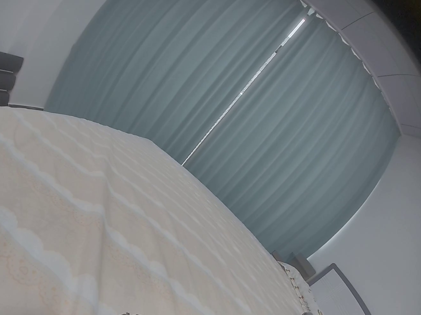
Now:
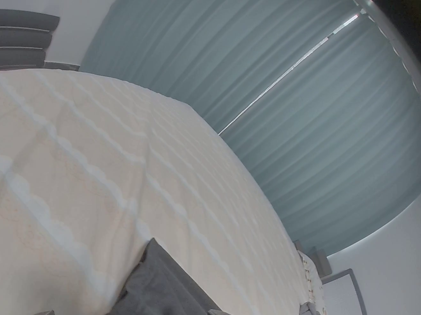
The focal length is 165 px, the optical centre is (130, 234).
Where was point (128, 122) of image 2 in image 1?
[81, 162]
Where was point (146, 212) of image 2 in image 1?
[110, 290]
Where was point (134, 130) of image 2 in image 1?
[89, 170]
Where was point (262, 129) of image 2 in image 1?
[221, 153]
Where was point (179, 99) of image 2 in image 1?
[140, 135]
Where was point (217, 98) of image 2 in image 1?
[176, 130]
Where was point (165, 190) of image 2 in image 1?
[133, 245]
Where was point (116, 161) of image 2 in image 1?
[62, 215]
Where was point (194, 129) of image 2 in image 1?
[158, 162]
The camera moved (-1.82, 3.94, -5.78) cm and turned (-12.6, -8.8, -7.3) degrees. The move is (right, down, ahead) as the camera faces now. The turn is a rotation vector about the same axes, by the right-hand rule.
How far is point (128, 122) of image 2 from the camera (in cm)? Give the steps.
Match in image 1: (81, 162)
Lens distortion: too large to triangulate
Depth: about 28.1 cm
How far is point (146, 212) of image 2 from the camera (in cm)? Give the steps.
Match in image 1: (110, 290)
Lens distortion: small
Corrected for the turn = (110, 290) rotated by (12.6, 8.8, 7.3) degrees = (131, 250)
Parallax in y = 250 - 212 = 38 px
Pixels from centre = 250 - 234 = 16 px
Depth = (focal length * move down - pixels from centre * move ahead) / parallax = (165 * 3.94 - 16 * (-5.78)) / 38 = (650.1 - (-92.48)) / 38 = 742.58 / 38 = 19.5 cm
